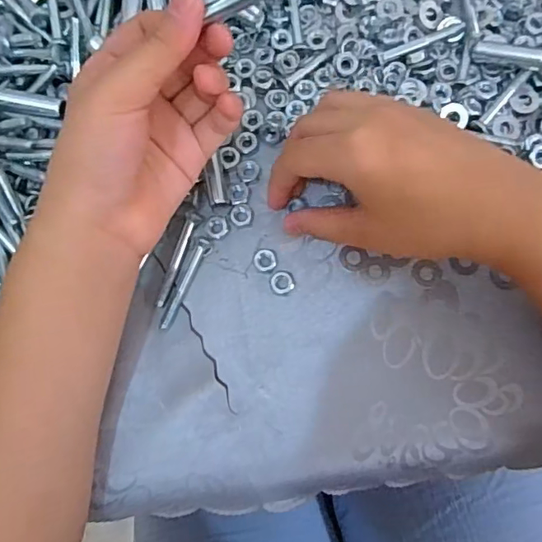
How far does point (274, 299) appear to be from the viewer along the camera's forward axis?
11.85 inches

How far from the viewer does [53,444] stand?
24.7 centimetres

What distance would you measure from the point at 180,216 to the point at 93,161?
94 mm

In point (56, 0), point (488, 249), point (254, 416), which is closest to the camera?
point (488, 249)

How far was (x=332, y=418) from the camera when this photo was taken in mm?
287

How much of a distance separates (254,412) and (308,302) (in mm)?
68

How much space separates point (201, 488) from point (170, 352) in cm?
7.6

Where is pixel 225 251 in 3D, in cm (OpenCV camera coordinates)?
(-2.6, -1.1, 30.9)

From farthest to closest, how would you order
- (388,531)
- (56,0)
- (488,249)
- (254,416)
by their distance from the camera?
(388,531)
(56,0)
(254,416)
(488,249)

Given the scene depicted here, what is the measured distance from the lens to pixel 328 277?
0.994ft

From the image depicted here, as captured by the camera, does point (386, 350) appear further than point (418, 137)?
Yes

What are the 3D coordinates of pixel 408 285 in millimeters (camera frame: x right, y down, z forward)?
(79, 8, 301)

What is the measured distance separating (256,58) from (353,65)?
0.06 metres

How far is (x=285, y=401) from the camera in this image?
0.29 meters

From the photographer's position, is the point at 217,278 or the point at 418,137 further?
the point at 217,278

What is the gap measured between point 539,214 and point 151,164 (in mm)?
181

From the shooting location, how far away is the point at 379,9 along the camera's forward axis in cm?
32.9

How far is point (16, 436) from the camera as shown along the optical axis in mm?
239

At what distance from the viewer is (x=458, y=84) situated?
1.015 ft

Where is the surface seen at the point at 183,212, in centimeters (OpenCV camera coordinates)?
(-5.1, -3.4, 31.1)

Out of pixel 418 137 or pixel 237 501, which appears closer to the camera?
pixel 418 137

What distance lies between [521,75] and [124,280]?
0.822ft

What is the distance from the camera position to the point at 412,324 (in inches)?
11.67
